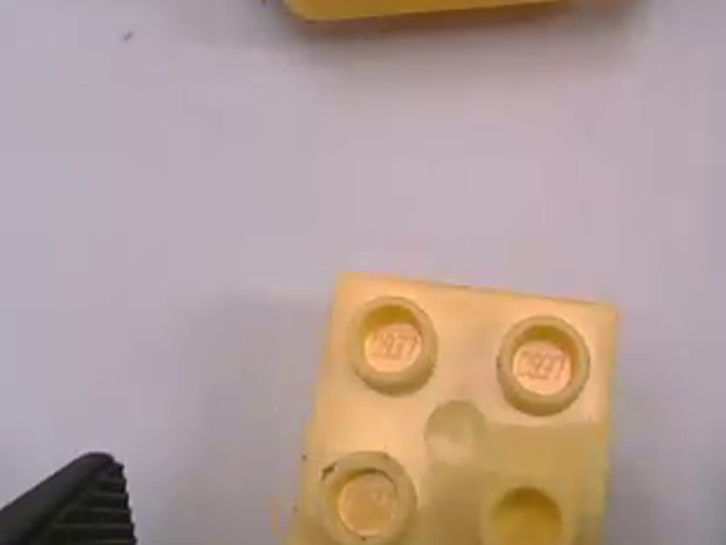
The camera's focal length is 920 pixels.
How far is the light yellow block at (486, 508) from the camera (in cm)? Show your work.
Physical size ≈ 3.0 cm
Opposite edges: (299, 491), (602, 519)
Size in the image = √((602 - 299)² + (519 - 491)²) = 304 px
Distance from the camera = focal length · physical size / size in the image = 920 · 3.0 / 304 = 9.1 cm
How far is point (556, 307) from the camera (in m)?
0.099
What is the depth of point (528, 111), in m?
0.129
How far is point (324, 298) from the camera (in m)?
0.121
